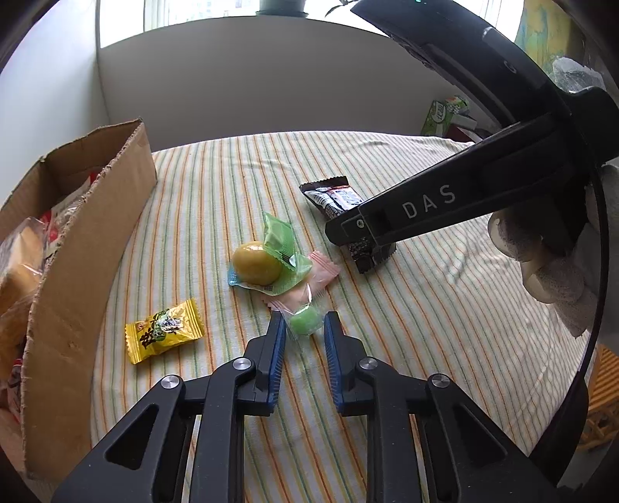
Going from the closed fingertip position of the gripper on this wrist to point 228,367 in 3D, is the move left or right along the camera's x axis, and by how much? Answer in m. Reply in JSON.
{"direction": "left", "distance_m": 0.027}

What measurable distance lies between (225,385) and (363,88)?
81.2cm

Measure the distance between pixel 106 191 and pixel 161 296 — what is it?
7.4 centimetres

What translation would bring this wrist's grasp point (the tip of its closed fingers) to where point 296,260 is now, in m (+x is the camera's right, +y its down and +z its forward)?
(-0.005, -0.033, 0.014)

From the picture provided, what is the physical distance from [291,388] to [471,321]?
0.13m

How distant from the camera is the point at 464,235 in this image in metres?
0.19

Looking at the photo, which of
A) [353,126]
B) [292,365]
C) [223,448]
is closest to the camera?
[223,448]

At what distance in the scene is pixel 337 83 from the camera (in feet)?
1.87

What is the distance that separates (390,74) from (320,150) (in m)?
0.64

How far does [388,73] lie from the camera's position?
56.7cm

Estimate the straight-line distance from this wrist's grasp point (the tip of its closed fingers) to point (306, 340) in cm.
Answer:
1.3

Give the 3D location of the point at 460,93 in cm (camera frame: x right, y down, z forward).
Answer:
(65.0, -68.8, 66.0)

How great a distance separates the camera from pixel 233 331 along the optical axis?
0.12m

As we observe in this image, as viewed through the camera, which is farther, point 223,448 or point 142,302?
point 142,302

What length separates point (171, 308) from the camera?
0.12 meters

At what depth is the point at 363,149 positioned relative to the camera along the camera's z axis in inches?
10.10

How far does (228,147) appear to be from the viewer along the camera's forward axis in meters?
0.23

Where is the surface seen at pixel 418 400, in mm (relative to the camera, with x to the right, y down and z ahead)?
(37, 47, 61)

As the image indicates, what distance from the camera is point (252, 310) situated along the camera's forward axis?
0.13 metres

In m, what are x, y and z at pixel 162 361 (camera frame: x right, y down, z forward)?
(-0.076, 0.055, 0.102)

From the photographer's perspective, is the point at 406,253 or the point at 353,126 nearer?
the point at 406,253

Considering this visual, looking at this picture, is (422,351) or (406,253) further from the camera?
(406,253)

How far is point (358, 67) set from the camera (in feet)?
1.76

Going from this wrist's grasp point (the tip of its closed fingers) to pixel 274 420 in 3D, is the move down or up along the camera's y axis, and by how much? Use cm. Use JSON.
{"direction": "down", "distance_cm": 4.2}

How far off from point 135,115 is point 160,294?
633 mm

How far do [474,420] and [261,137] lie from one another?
29.0 centimetres

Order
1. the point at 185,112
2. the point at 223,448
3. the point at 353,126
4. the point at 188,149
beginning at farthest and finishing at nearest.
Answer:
the point at 353,126 > the point at 185,112 > the point at 188,149 > the point at 223,448
